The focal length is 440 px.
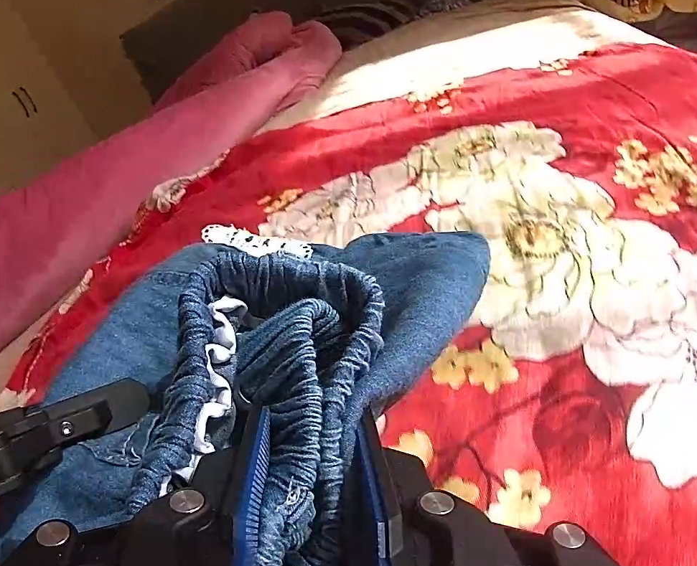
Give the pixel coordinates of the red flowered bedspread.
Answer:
[674,138]

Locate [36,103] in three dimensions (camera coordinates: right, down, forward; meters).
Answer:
(-1.985, -1.218, 2.165)

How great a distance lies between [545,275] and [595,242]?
0.04 meters

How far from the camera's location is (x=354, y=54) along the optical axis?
128.6 cm

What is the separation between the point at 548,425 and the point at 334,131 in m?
0.52

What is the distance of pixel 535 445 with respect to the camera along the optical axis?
0.531 feet

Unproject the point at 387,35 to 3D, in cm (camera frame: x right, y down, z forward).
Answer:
(15.8, -89.3, 140.9)

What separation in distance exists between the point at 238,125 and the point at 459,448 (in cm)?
83.7

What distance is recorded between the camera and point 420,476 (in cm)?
8.7

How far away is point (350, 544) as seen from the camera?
0.300 feet

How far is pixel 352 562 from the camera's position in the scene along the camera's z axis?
0.294ft

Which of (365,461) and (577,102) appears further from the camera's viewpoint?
(577,102)

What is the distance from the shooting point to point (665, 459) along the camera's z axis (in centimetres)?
13.0

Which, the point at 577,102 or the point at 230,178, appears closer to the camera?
the point at 577,102

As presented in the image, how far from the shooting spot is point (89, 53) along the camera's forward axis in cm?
219.2

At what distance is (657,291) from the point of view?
0.620 feet

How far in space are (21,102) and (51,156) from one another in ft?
1.44

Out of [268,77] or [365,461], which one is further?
[268,77]

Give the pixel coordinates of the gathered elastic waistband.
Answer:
[308,339]
